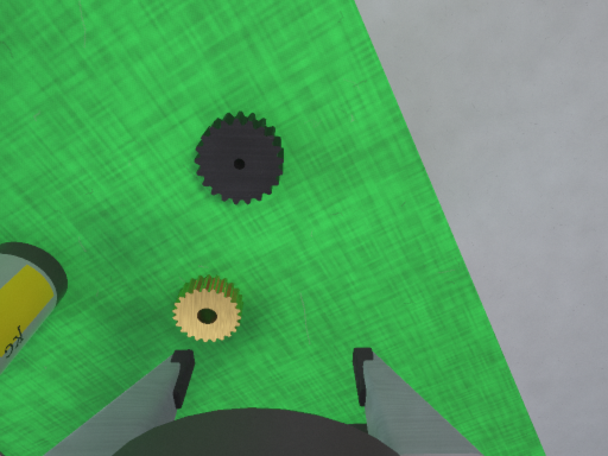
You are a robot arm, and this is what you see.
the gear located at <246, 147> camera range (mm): 213
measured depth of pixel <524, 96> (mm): 988
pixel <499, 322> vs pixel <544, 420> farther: pixel <544, 420>
